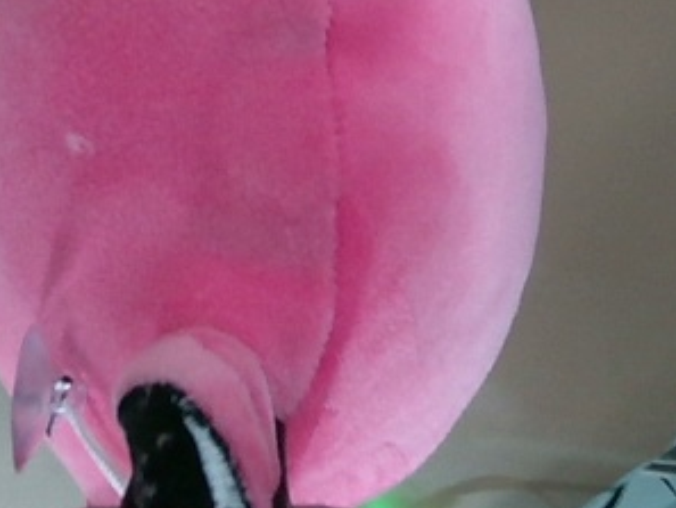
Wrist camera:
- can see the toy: Yes.
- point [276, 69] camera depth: 15.4cm.
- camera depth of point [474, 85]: 15.8cm.
